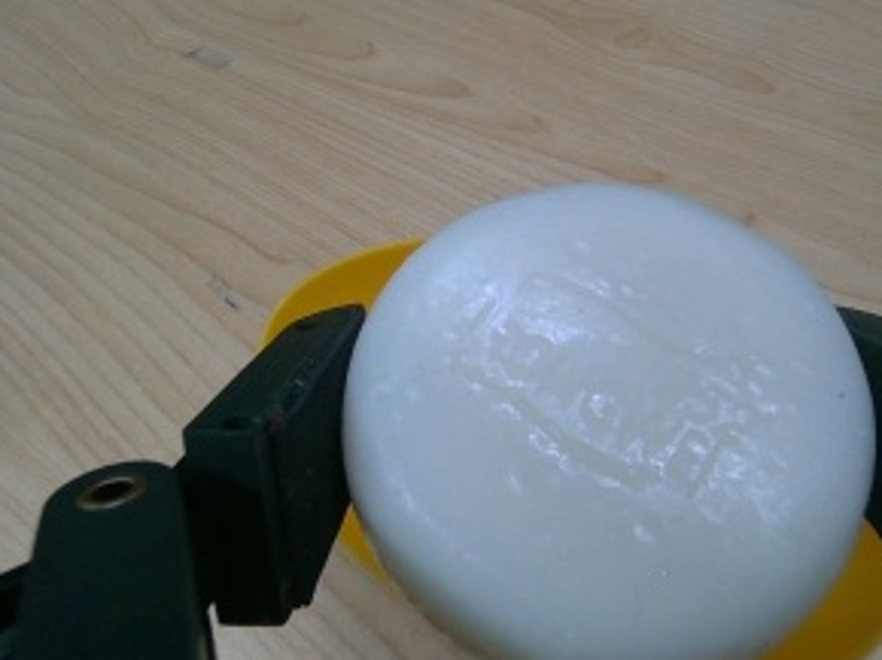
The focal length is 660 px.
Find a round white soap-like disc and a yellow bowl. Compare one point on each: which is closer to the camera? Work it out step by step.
Round white soap-like disc: pixel (612, 421), depth ~ 7.2 cm
Yellow bowl: pixel (853, 618), depth ~ 10.1 cm
Depths: 7.2 < 10.1
Answer: round white soap-like disc
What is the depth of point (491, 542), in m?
0.07
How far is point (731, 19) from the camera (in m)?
0.26
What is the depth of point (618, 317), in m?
0.08
